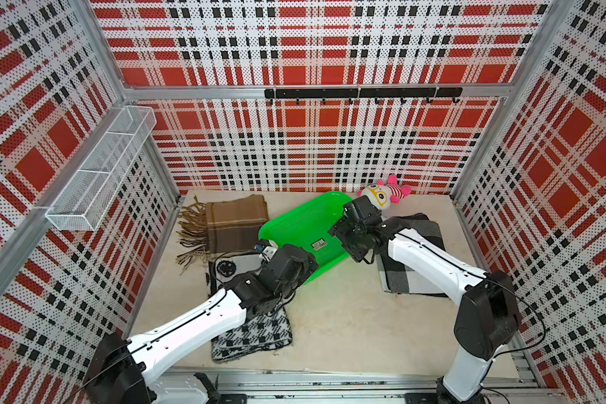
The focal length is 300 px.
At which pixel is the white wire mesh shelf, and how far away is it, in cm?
(82, 205), 69.5 cm
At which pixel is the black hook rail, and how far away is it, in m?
(323, 93), 0.898 m
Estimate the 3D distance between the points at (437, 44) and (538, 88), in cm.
32.1
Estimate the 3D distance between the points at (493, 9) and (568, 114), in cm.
33.1
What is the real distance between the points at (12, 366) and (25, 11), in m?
0.717
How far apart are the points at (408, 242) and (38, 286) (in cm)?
78.3
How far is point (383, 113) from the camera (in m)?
1.004
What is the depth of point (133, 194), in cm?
99.6
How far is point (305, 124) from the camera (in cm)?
103.8
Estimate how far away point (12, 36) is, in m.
0.582
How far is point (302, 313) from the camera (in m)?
0.918
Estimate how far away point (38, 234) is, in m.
0.595
